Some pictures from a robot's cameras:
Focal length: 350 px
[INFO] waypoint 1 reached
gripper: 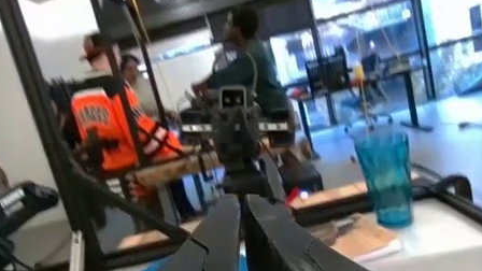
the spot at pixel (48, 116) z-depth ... 67.5 cm.
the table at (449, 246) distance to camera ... 45.5 cm.
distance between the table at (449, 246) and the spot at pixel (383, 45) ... 391.4 cm.
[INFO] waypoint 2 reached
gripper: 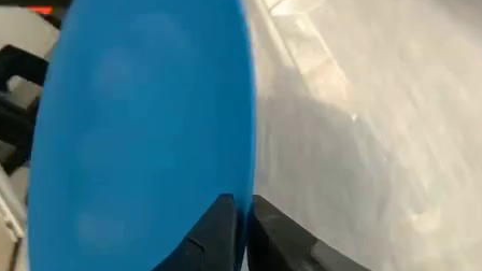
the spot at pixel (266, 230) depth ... 7.9 cm.
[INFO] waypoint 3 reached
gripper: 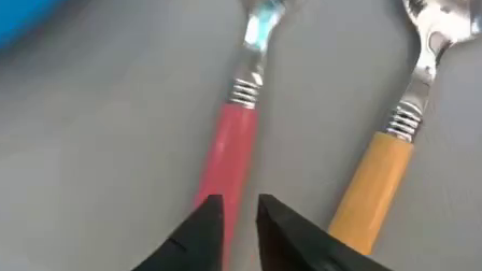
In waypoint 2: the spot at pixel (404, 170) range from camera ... 12.3 cm.
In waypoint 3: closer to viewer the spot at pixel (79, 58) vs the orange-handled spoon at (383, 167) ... The orange-handled spoon at (383, 167).
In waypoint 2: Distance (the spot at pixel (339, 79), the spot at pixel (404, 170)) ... 5.4 cm.
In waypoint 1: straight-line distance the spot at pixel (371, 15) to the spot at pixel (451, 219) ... 389.2 cm.
